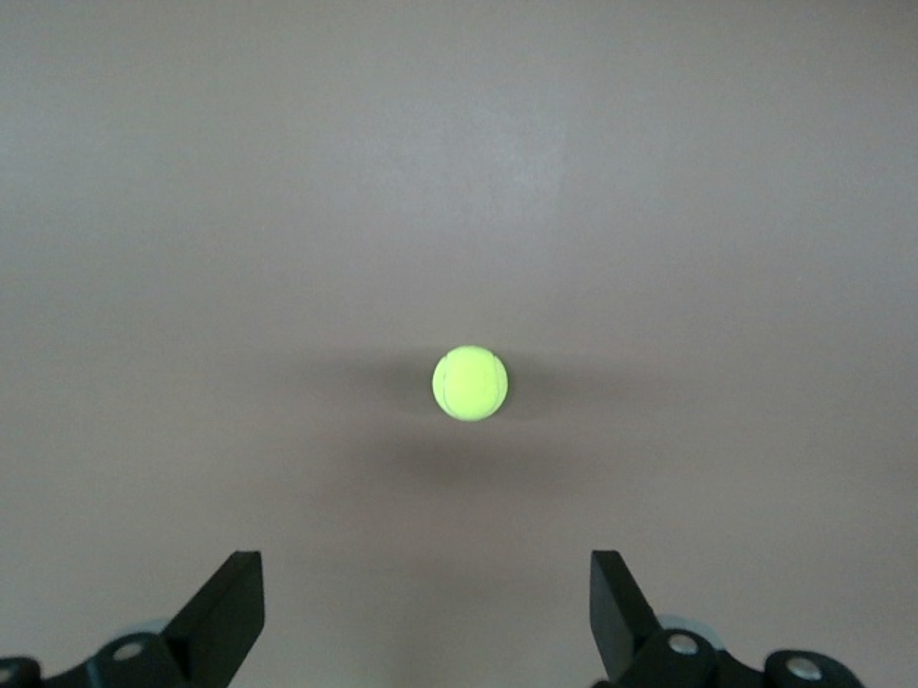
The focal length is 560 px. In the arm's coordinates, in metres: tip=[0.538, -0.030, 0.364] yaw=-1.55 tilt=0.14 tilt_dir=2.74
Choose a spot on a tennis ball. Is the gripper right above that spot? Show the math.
Tennis ball: at (469, 376)
Spot straight below the gripper: (474, 333)
Error right in the image ≈ -0.003 m
Error up in the image ≈ -0.026 m
Image right, in the arm's axes = (cos(yaw), sin(yaw)) = (cos(-1.55), sin(-1.55)) = (0.021, -1.000)
Image up, in the arm's axes = (-sin(yaw), cos(yaw)) = (1.000, 0.021)
Move = error right × image right + error up × image up = -0.003 × (0.021, -1.000) + (-0.026) × (1.000, 0.021) = (-0.026, 0.002) m
Goal = tip + move = (0.538, -0.030) + (-0.026, 0.002) = (0.512, -0.028) m
Distance to move = √((-0.026)² + 0.002²) = 0.026 m
Lined up (within 0.02 m)? 0.026 ≥ 0.02, so no
